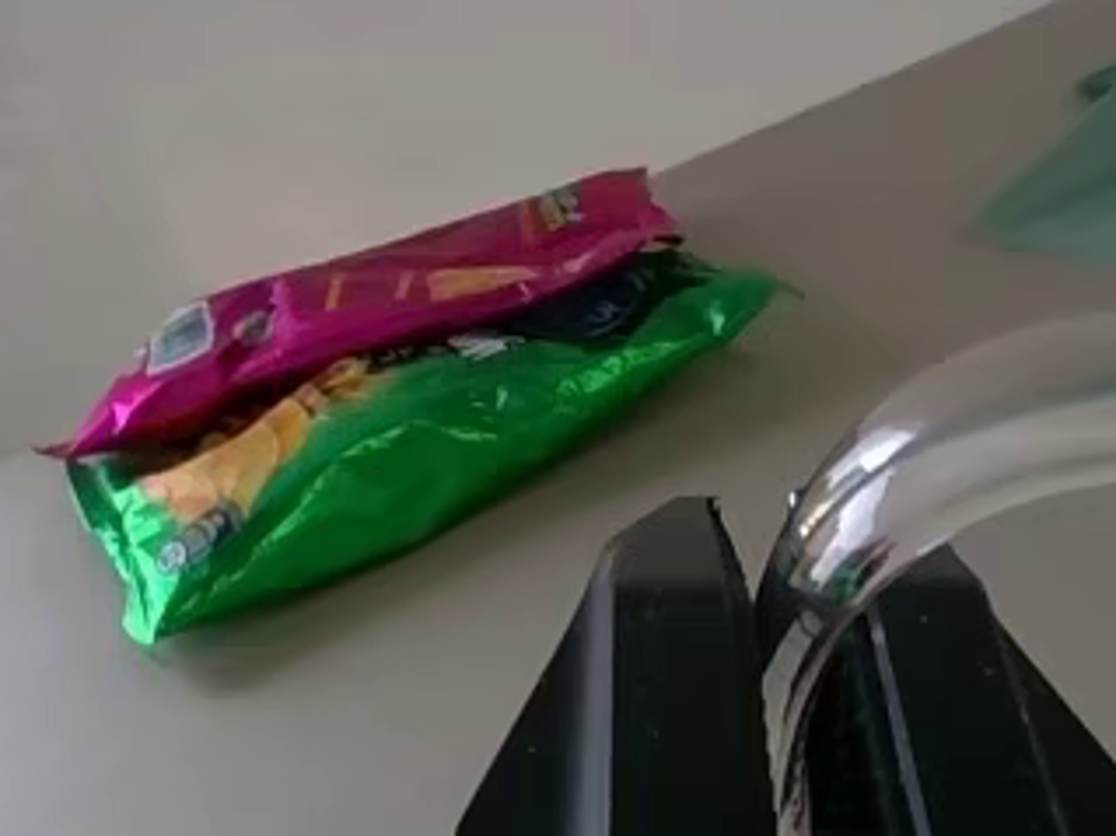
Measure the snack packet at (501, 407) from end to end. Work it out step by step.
Real span ≈ 19.5 cm
Endpoints: (110, 552), (756, 314)
Span in pixels = √((756 - 110)² + (552 - 314)²) = 688 px
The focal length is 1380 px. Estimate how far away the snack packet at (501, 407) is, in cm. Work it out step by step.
Depth = focal length · real span / span in pixels = 1380 · 19.5 / 688 = 39.1 cm
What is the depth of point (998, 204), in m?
0.469
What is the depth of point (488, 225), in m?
0.501
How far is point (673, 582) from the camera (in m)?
0.075
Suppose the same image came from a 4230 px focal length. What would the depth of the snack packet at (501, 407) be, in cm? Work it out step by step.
Depth = focal length · real span / span in pixels = 4230 · 19.5 / 688 = 119.9 cm
